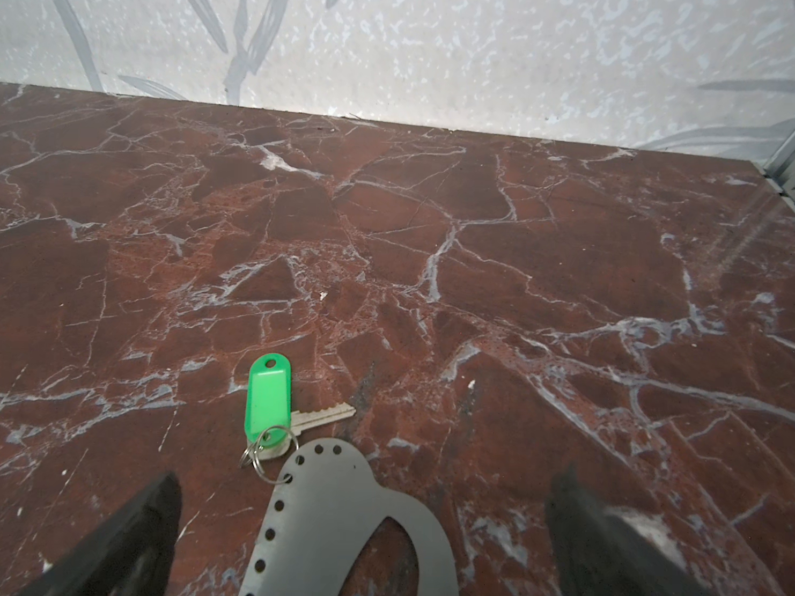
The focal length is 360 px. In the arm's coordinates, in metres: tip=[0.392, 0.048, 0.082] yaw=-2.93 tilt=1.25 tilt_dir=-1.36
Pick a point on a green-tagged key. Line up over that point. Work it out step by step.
Green-tagged key: pixel (267, 397)
Spot straight below the gripper: (357, 552)
Gap right in the picture ≈ -0.046 m
Gap up in the picture ≈ 0.061 m
Picture right, in the arm's axes = (cos(yaw), sin(yaw)) = (cos(-2.93), sin(-2.93)) = (-0.978, -0.210)
Picture up, in the arm's axes = (-sin(yaw), cos(yaw)) = (0.210, -0.978)
Move = gap right · picture right + gap up · picture up = -0.046 · (-0.978, -0.210) + 0.061 · (0.210, -0.978) = (0.058, -0.050) m
Goal = tip + move = (0.392, 0.048) + (0.058, -0.050) = (0.450, -0.002) m
Length of the move = √(0.058² + (-0.050)²) = 0.077 m
Lined up before moving (within 0.02 m)? 0.077 ≥ 0.02, so no
